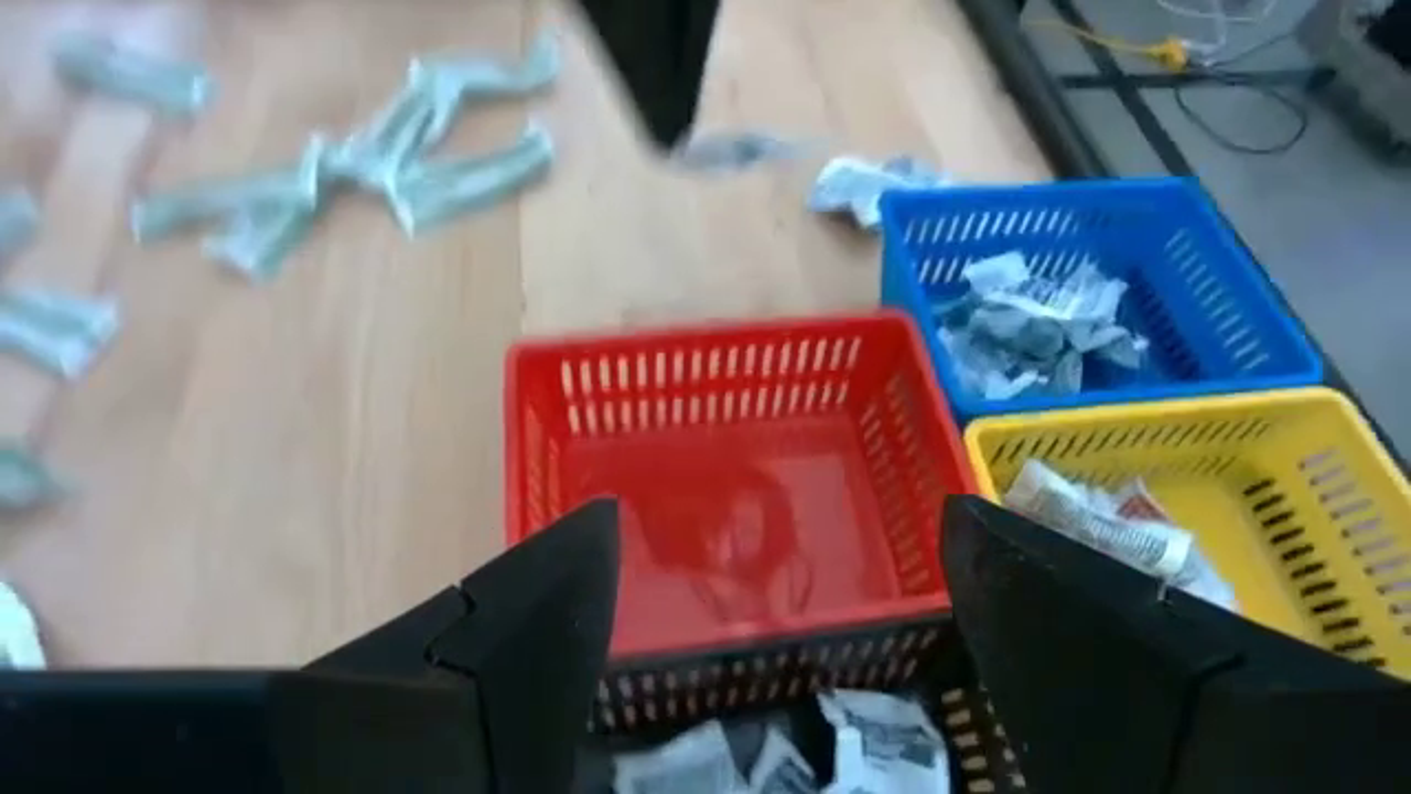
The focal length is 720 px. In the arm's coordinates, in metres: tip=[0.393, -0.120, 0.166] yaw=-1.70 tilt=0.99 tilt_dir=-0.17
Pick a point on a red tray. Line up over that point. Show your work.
Red tray: pixel (728, 497)
Where the gripper would land: (713, 725)
Error right in the picture ≈ 0.008 m
Error up in the picture ≈ 0.089 m
Picture right, in the arm's axes = (cos(yaw), sin(yaw)) = (cos(-1.70), sin(-1.70)) = (-0.129, -0.992)
Picture up, in the arm's axes = (-sin(yaw), cos(yaw)) = (0.992, -0.129)
Move = error right × picture right + error up × picture up = 0.008 × (-0.129, -0.992) + 0.089 × (0.992, -0.129) = (0.087, -0.019) m
New position = tip + move = (0.393, -0.120) + (0.087, -0.019) = (0.480, -0.139) m
Distance to move = √(0.087² + (-0.019)²) = 0.089 m
Lined up before the move (within 0.02 m)? 0.089 ≥ 0.02, so no
